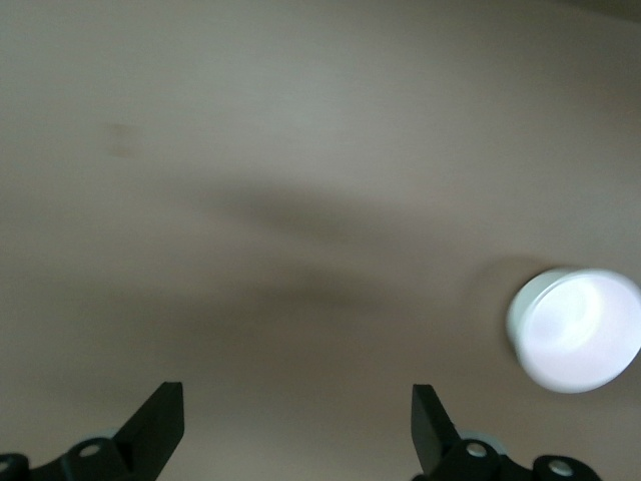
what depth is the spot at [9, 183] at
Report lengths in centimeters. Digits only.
36.7
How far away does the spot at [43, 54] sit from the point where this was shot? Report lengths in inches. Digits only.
13.4
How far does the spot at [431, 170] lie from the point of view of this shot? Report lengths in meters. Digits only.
0.380
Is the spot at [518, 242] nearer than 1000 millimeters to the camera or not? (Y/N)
Y
